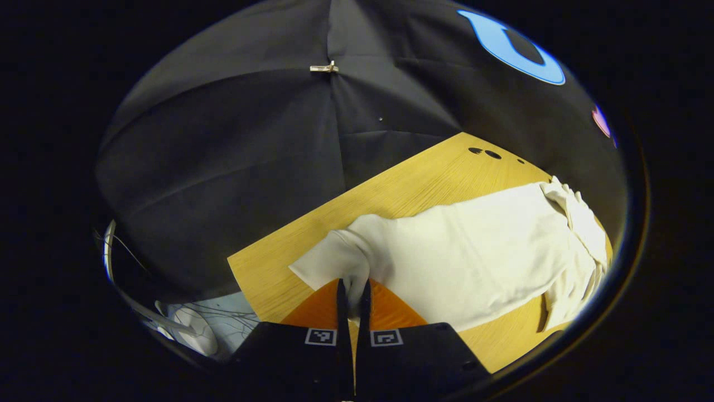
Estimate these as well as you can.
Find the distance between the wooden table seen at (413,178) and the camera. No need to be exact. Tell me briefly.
Around 28 centimetres.
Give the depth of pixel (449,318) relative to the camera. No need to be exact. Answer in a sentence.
It's 11 centimetres away.
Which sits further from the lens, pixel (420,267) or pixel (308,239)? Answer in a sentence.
It would be pixel (308,239).
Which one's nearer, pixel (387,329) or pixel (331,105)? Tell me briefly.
Should be pixel (387,329).
